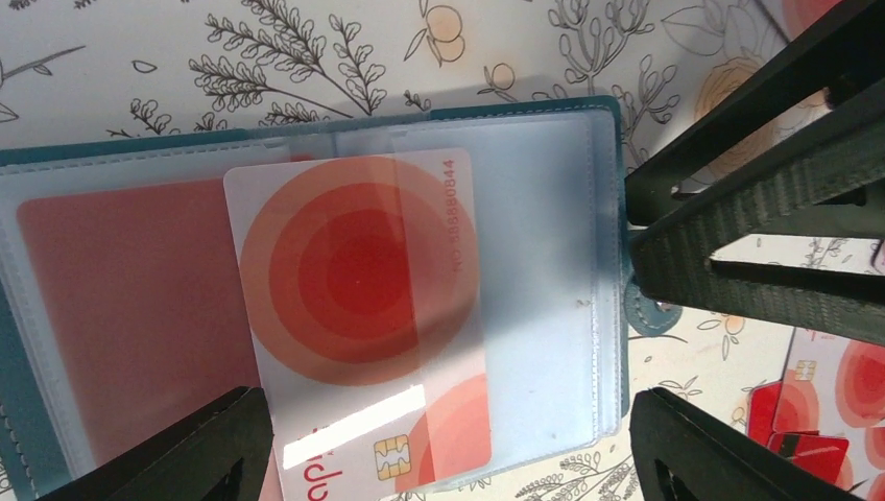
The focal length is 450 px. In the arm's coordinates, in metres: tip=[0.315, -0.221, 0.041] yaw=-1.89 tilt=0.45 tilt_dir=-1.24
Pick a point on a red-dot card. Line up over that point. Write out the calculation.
Red-dot card: pixel (356, 303)
Spot straight below the gripper: (425, 375)
Offset right in the picture ≈ -0.016 m
Offset up in the picture ≈ 0.021 m
Picture right, in the arm's axes = (cos(yaw), sin(yaw)) = (cos(-1.89), sin(-1.89)) = (-0.314, -0.949)
Picture up, in the arm's axes = (-sin(yaw), cos(yaw)) = (0.949, -0.314)
Move = offset right * picture right + offset up * picture up = -0.016 * (-0.314, -0.949) + 0.021 * (0.949, -0.314) = (0.025, 0.009) m
New position = tip + move = (0.315, -0.221) + (0.025, 0.009) = (0.340, -0.212) m
Distance to move = sqrt(0.025^2 + 0.009^2) = 0.027 m
Lined up before the move (within 0.02 m)? 0.027 >= 0.02, so no
